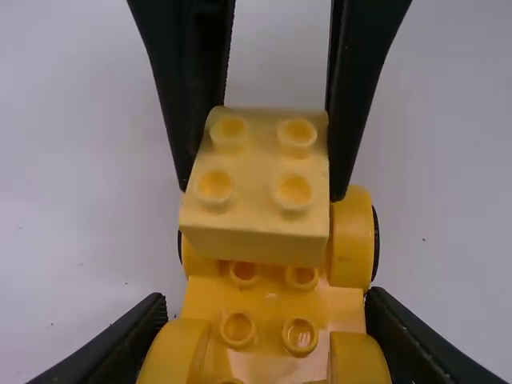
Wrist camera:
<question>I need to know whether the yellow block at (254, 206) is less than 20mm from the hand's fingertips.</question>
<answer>No.</answer>
